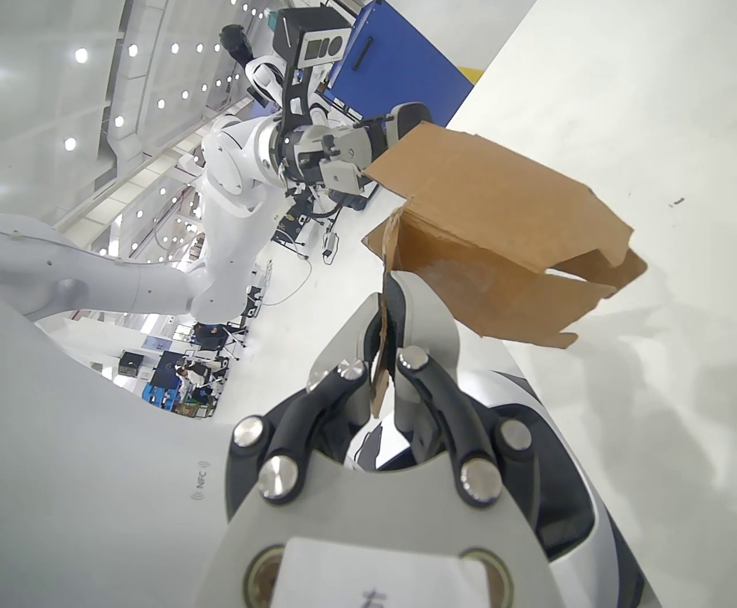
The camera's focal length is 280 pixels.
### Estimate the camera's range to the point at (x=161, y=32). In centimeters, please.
The point at (x=161, y=32) sits about 408.3 centimeters away.

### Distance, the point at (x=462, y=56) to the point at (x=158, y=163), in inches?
About 235.7 inches apart.

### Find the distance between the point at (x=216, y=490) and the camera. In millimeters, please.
Close to 276 millimeters.

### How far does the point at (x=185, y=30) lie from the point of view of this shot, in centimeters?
Its depth is about 448.5 centimeters.

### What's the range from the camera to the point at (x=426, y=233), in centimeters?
Around 14.3 centimeters.

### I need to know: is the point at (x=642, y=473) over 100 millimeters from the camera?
yes

